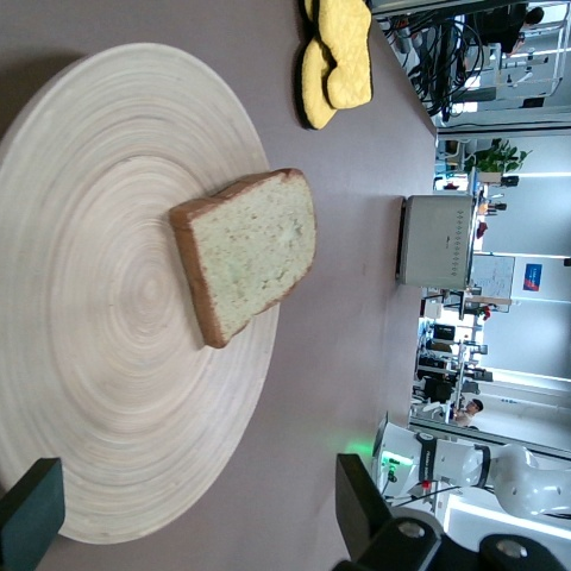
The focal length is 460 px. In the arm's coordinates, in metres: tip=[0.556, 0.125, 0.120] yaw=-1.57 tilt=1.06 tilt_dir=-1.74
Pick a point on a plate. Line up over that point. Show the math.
Plate: at (88, 368)
Where the gripper would land: (24, 405)
Offset right in the image ≈ 0.055 m
Offset up in the image ≈ -0.005 m (as if seen from straight overhead; perspective puts the point's pixel above the landing spot)
Image right, in the arm's axes = (cos(yaw), sin(yaw)) = (cos(-1.57), sin(-1.57)) = (0.001, -1.000)
Image up, in the arm's axes = (-sin(yaw), cos(yaw)) = (1.000, 0.001)
Move = offset right · image right + offset up · image up = 0.055 · (0.001, -1.000) + (-0.005) · (1.000, 0.001) = (-0.005, -0.055) m
Target = tip + move = (0.556, 0.125) + (-0.005, -0.055) = (0.551, 0.070) m
Length of the move = √((-0.005)² + (-0.055)²) = 0.055 m
Lined up before the move (within 0.02 m)? 0.055 ≥ 0.02, so no
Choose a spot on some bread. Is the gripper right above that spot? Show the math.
Bread: at (246, 238)
Where the gripper would land: (24, 405)
Offset right in the image ≈ 0.198 m
Offset up in the image ≈ 0.055 m
Image right, in the arm's axes = (cos(yaw), sin(yaw)) = (cos(-1.57), sin(-1.57)) = (0.001, -1.000)
Image up, in the arm's axes = (-sin(yaw), cos(yaw)) = (1.000, 0.001)
Move = offset right · image right + offset up · image up = 0.198 · (0.001, -1.000) + 0.055 · (1.000, 0.001) = (0.055, -0.198) m
Target = tip + move = (0.556, 0.125) + (0.055, -0.198) = (0.611, -0.073) m
Length of the move = √(0.055² + (-0.198)²) = 0.205 m
Lined up (within 0.02 m)? 0.205 ≥ 0.02, so no
